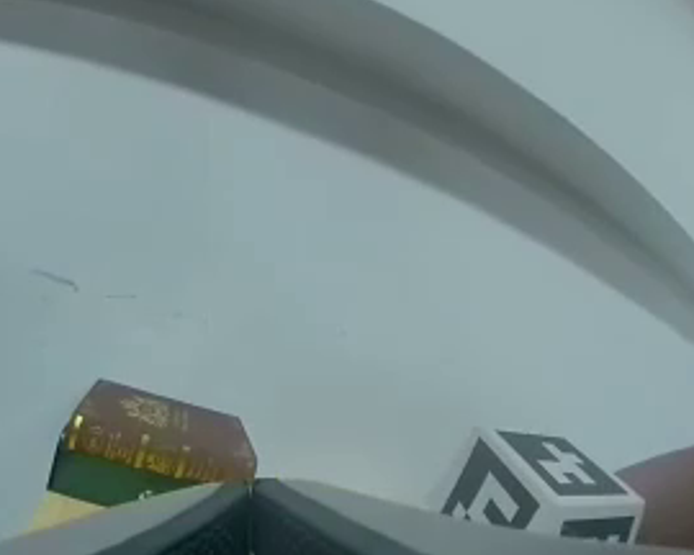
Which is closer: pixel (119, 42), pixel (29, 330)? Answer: pixel (29, 330)
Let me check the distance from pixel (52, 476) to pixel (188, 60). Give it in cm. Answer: 63.2
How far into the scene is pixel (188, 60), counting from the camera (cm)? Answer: 54.2
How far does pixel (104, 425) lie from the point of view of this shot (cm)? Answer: 34.6
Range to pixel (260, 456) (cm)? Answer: 57.6
